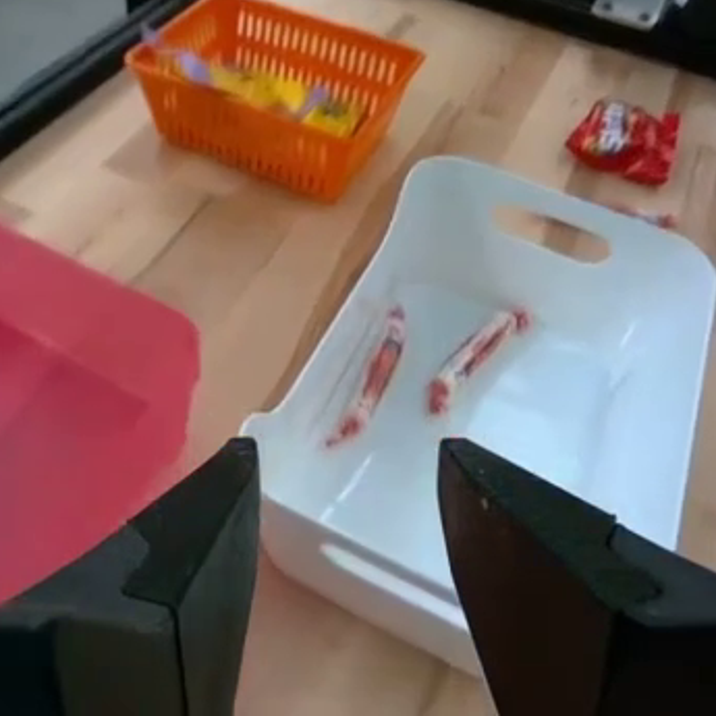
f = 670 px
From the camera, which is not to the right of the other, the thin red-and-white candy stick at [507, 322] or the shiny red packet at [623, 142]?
the thin red-and-white candy stick
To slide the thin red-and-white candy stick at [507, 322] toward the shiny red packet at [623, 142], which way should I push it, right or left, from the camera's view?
right
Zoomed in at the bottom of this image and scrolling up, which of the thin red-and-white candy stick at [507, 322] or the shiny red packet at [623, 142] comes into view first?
the thin red-and-white candy stick
